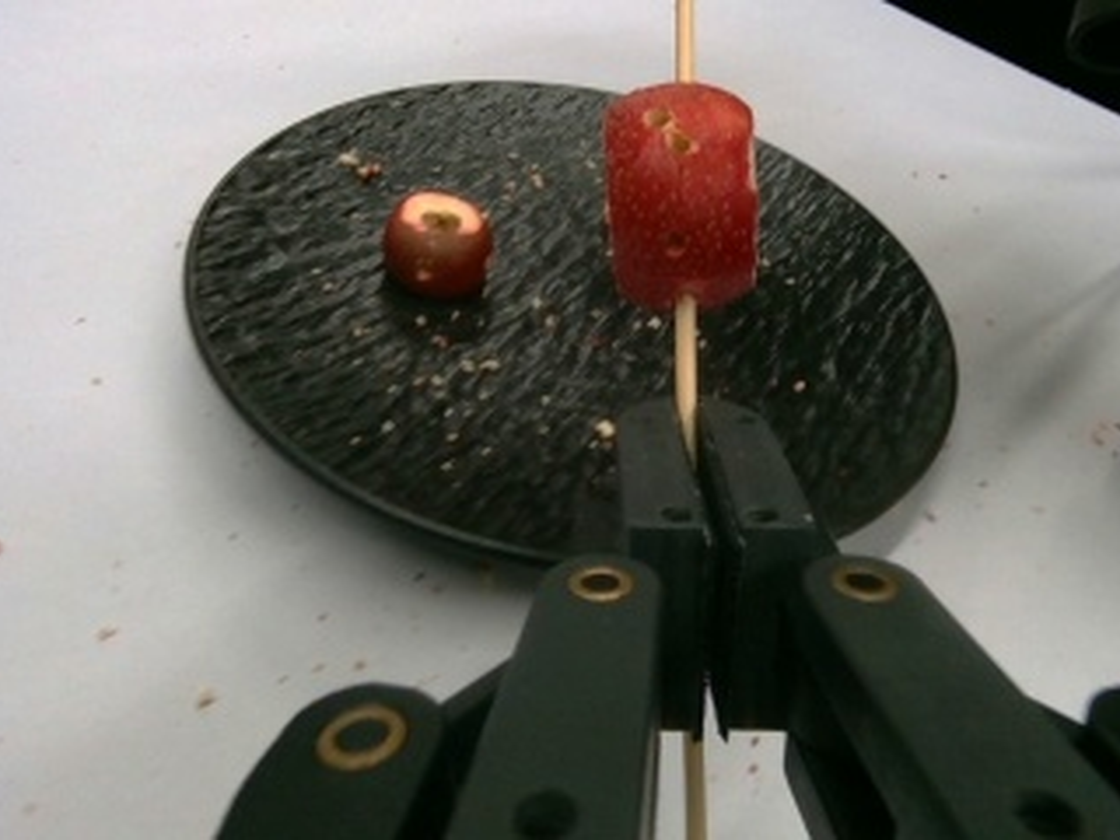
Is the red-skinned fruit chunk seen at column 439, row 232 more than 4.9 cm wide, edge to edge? no
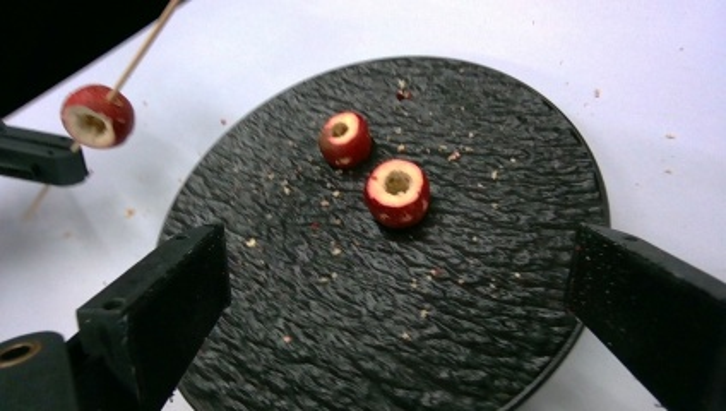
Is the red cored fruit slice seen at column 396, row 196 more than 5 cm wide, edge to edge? no
